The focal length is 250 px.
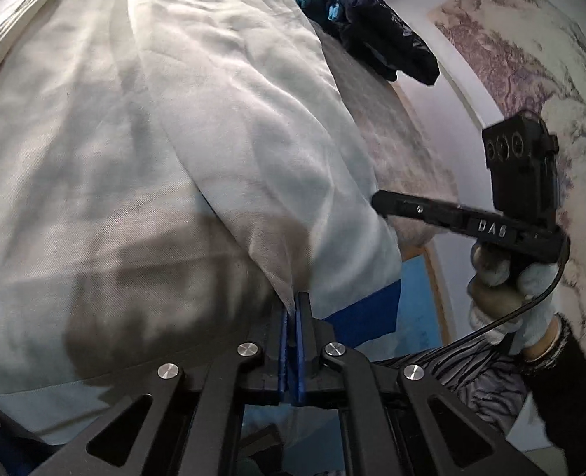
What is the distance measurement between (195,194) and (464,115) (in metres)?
1.22

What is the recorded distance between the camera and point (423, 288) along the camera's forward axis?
3.265 ft

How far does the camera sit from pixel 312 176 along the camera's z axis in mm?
145

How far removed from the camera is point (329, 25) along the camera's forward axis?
0.33 m

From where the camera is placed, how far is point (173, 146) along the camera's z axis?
4.49 inches

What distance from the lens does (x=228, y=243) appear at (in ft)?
0.38

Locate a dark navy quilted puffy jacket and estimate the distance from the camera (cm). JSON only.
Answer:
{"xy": [386, 44], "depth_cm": 33.7}

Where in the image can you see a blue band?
(365, 312)

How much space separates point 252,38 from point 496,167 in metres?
0.24

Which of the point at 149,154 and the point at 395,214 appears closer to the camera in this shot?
the point at 149,154

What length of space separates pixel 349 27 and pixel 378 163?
269mm

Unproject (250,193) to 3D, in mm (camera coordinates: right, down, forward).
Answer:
(-21, -22, 123)

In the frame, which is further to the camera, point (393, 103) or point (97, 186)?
point (393, 103)

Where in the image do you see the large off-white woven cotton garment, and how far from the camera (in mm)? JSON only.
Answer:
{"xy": [131, 172], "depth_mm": 96}

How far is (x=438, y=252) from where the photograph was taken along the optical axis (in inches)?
42.85

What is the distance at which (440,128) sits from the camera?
0.96m

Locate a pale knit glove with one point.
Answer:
(510, 291)

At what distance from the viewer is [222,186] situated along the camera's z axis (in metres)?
0.12

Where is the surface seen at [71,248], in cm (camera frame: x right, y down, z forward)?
(-8.7, 0.4, 7.2)

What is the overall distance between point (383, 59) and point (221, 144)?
0.45 metres

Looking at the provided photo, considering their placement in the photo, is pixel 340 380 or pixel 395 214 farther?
pixel 395 214
